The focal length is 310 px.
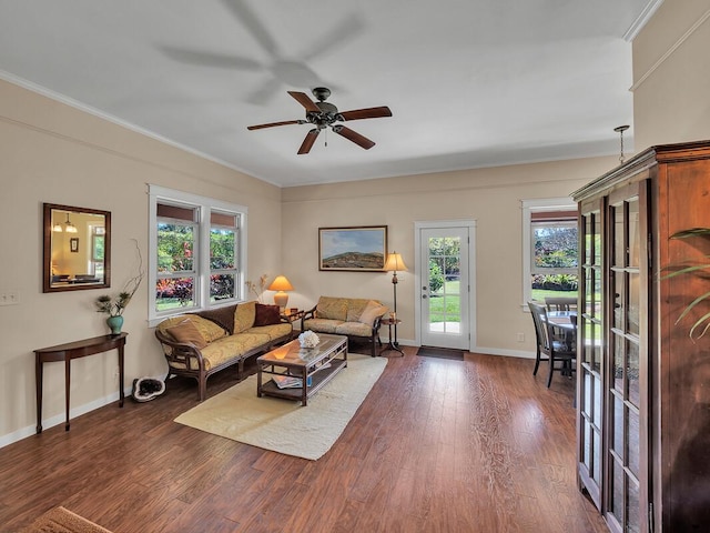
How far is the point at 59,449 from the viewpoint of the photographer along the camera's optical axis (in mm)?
2473

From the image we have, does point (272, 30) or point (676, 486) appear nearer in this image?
point (676, 486)

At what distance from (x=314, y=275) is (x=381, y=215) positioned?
168cm

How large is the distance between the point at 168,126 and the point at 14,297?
2127mm

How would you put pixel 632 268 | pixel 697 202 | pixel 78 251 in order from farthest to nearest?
pixel 78 251, pixel 632 268, pixel 697 202

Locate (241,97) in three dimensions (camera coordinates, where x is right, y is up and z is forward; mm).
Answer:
(-1023, 1521, 2826)

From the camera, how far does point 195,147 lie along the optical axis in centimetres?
409

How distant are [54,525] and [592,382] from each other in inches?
100

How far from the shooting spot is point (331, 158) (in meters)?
4.56

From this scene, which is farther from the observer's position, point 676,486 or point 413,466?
point 413,466

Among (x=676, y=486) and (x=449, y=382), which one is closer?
(x=676, y=486)

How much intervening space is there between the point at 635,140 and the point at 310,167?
396 centimetres

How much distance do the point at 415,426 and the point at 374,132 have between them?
3107 millimetres

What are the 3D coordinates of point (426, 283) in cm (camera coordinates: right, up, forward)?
(119, -29, 523)

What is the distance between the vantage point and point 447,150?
4.22 metres

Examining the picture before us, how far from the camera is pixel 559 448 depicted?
2463 millimetres

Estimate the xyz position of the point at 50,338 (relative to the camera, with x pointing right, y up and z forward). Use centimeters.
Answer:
(-271, -64, 280)

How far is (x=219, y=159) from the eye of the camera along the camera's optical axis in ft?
15.0

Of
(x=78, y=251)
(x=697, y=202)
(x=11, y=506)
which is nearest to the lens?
(x=697, y=202)

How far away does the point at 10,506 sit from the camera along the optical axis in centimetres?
190

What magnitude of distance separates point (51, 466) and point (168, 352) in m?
1.38

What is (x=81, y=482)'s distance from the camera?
83.1 inches

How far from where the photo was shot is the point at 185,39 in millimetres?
2094
